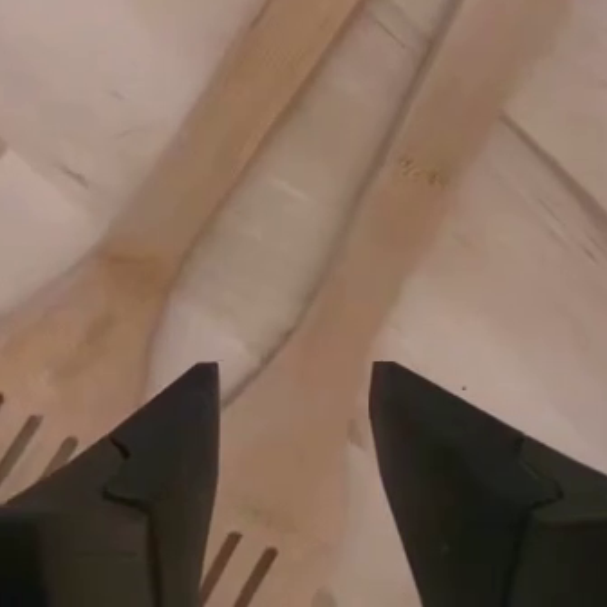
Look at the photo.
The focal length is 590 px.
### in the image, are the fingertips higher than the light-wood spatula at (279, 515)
yes

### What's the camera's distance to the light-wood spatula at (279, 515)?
6.9 in

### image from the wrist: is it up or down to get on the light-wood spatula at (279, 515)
down

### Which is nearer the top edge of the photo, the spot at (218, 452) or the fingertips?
the fingertips

